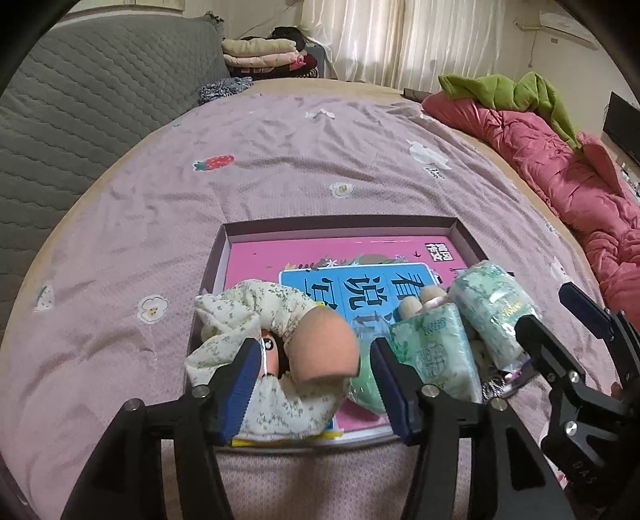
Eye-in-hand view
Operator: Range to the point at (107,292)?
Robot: around 21 centimeters
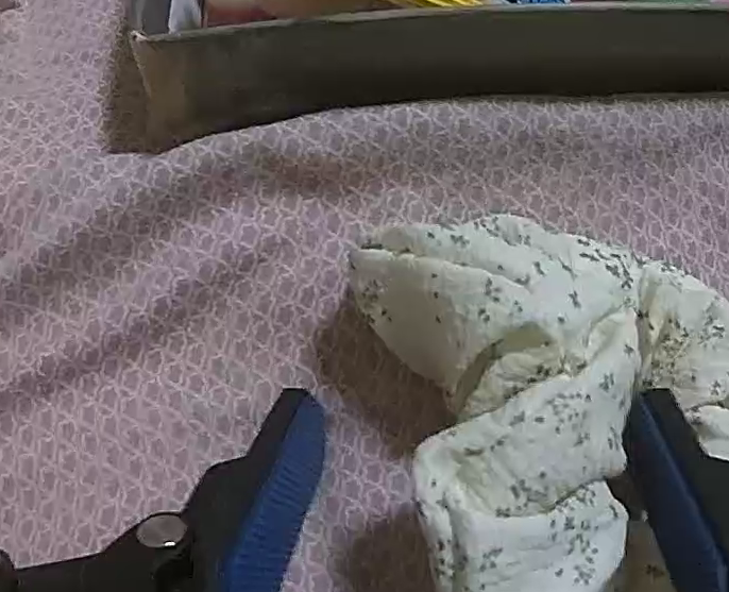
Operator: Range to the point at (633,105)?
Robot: around 14 centimeters
